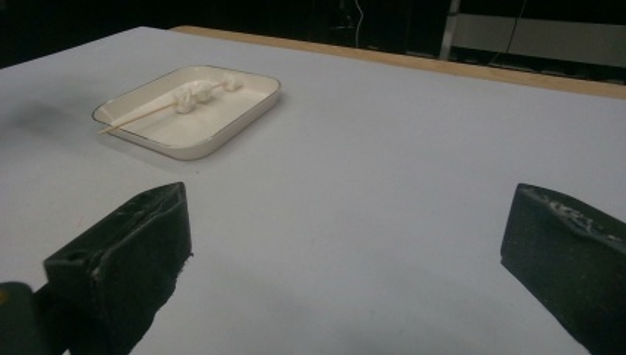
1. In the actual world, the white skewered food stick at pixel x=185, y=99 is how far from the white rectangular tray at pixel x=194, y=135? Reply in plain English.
The distance separating the white skewered food stick at pixel x=185, y=99 and the white rectangular tray at pixel x=194, y=135 is roughly 2.5 in.
